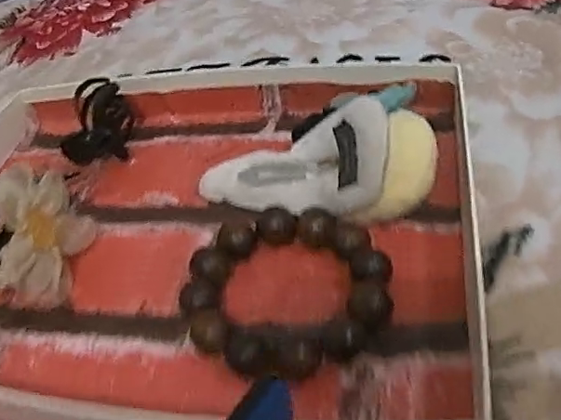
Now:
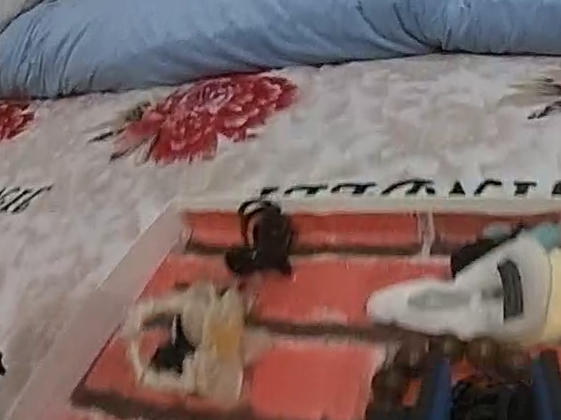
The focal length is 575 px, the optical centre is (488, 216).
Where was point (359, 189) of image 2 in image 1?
[211, 69]
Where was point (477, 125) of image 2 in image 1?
[345, 5]
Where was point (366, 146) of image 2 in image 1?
[225, 29]
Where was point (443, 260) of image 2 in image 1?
[286, 135]
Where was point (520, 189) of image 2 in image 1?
[380, 62]
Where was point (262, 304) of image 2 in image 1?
[96, 192]
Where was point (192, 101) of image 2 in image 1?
[63, 2]
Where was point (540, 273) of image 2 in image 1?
[376, 135]
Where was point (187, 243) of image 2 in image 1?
[33, 138]
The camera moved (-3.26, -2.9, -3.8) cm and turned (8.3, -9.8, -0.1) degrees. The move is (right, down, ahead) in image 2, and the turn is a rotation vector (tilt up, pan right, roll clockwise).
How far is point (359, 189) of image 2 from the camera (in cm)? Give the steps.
In image 1: (211, 69)
Lens distortion: too large to triangulate
Depth ≈ 47.7 cm
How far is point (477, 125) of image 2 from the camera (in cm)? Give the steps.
In image 1: (345, 5)
Lens distortion: too large to triangulate
Depth ≈ 56.5 cm
